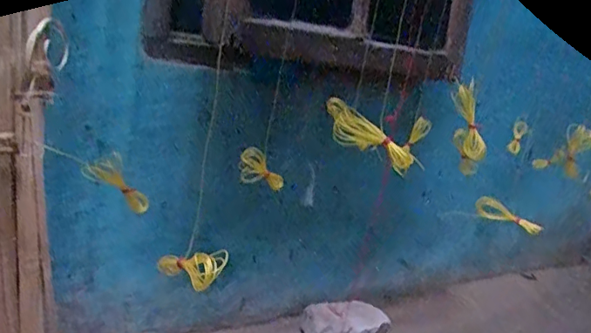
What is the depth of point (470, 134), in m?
0.63
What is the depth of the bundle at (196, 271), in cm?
46.9
